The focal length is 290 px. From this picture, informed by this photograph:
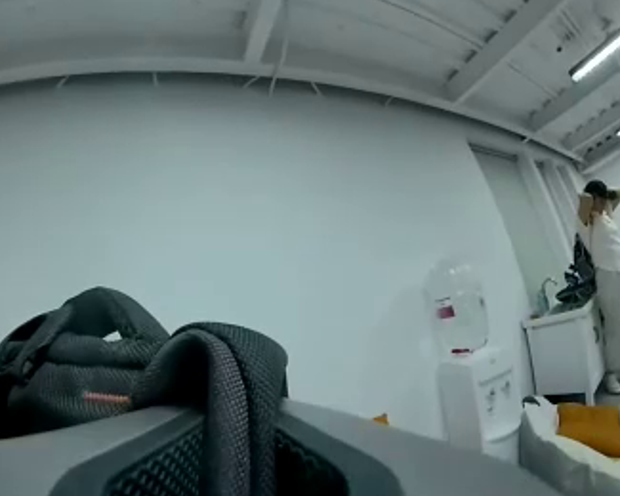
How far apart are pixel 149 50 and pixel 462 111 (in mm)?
2700

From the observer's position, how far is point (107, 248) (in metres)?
1.073

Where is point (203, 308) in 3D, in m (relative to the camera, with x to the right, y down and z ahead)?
(-0.461, 0.266, 1.182)

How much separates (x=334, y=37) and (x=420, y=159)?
108.8 centimetres

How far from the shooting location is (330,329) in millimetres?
1418

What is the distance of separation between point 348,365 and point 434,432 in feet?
2.361

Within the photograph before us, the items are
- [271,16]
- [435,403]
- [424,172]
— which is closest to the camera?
[271,16]

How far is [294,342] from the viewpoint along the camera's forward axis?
1313mm

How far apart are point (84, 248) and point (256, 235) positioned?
82.4 cm

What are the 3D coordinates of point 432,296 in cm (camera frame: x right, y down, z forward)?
(68.8, 26.3, 161.1)

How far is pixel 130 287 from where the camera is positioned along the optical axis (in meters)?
1.070

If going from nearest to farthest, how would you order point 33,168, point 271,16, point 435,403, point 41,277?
1. point 41,277
2. point 33,168
3. point 271,16
4. point 435,403

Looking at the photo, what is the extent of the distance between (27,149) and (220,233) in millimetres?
1163

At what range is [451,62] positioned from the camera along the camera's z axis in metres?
2.238

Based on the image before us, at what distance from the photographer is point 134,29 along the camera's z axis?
1216 mm

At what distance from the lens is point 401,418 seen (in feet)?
4.679

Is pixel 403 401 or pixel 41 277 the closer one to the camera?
pixel 41 277

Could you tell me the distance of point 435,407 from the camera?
5.068 feet

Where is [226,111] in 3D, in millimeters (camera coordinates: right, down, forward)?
(-477, -838, 1611)

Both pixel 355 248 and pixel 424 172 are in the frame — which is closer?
pixel 355 248

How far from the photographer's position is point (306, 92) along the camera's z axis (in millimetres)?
1968

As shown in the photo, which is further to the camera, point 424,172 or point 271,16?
point 424,172

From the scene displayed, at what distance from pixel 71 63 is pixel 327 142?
1600 millimetres
